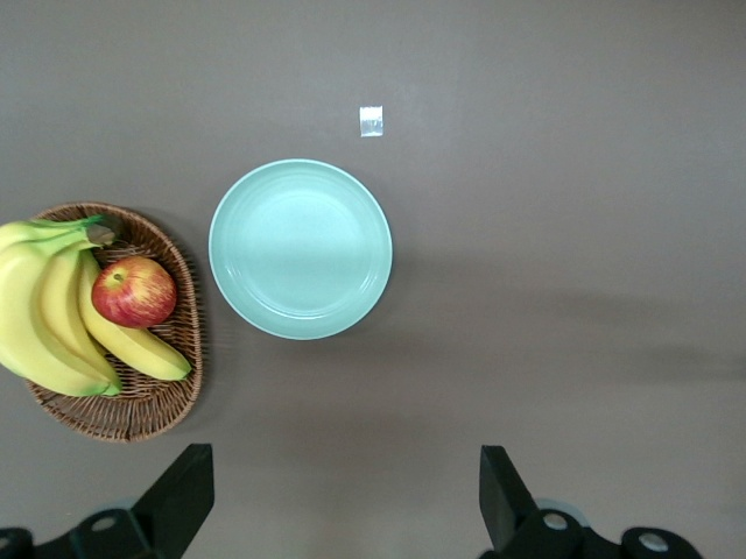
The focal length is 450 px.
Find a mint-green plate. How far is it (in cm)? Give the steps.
Pixel: (301, 250)
Edges: (209, 249), (392, 249)
Apparent span = 392 − 209 = 183 px
Physical span ≈ 19.8 cm
Depth = focal length × physical span / apparent span = 450 × 19.8 / 183 = 48.7 cm
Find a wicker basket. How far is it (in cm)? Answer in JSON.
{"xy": [148, 407], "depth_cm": 53.6}
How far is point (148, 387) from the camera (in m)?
0.537
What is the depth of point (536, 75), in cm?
47.5
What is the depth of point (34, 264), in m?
0.404
